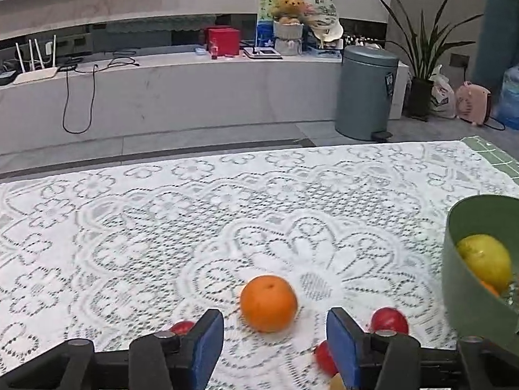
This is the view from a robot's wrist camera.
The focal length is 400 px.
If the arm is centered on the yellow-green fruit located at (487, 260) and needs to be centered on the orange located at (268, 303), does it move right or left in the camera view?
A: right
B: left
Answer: B
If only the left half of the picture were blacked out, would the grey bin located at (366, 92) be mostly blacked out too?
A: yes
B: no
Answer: B
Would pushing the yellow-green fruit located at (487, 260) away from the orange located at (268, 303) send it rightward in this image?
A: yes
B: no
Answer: A
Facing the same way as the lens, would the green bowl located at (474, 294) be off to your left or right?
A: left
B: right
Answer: B
